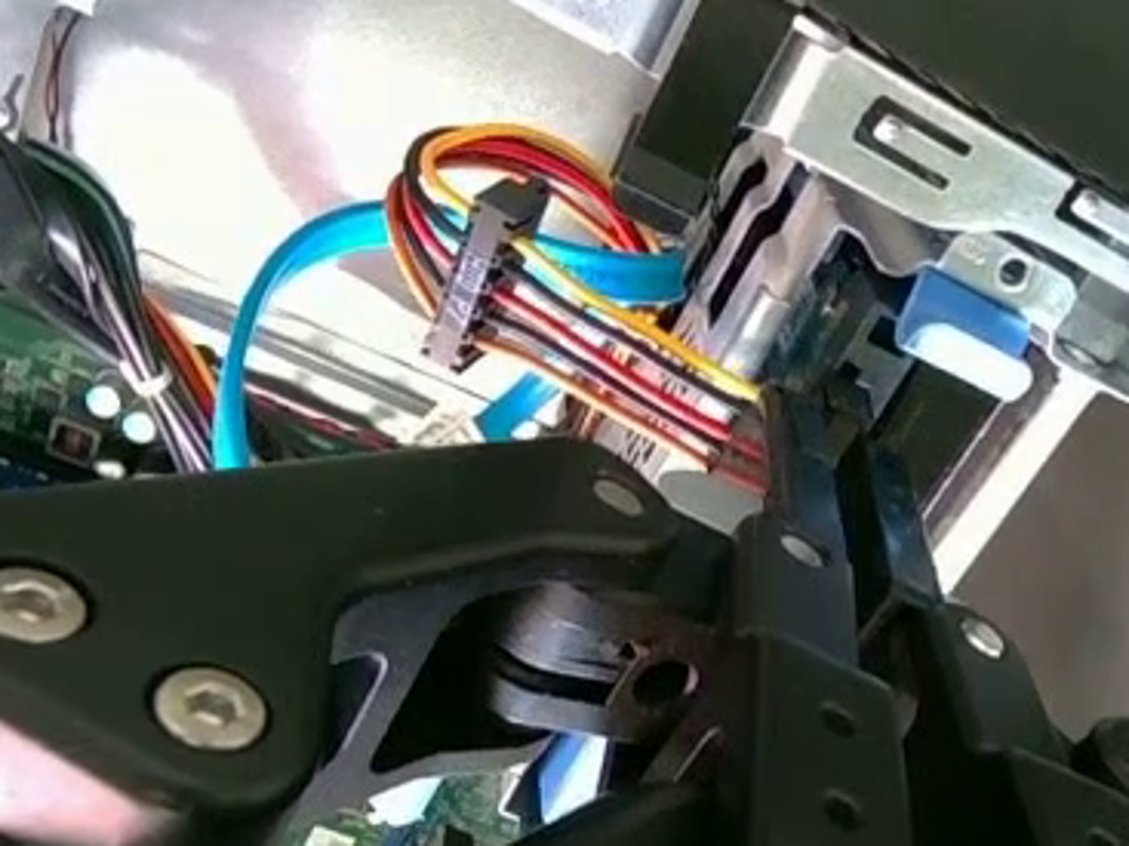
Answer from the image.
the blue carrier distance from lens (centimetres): 14
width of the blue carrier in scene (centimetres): 1
